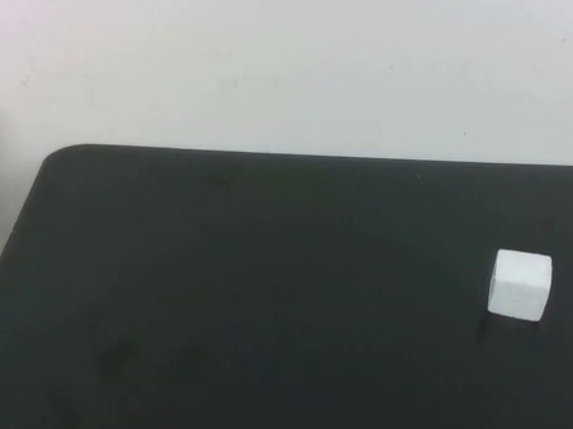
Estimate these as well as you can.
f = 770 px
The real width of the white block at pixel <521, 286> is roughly 3.5 cm.
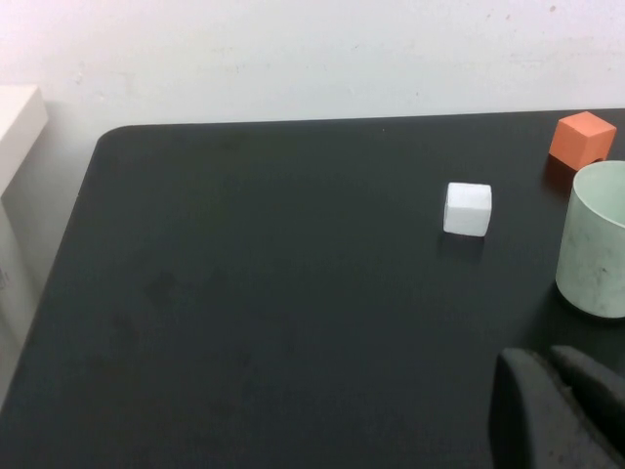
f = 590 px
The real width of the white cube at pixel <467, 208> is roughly 3.4 cm.
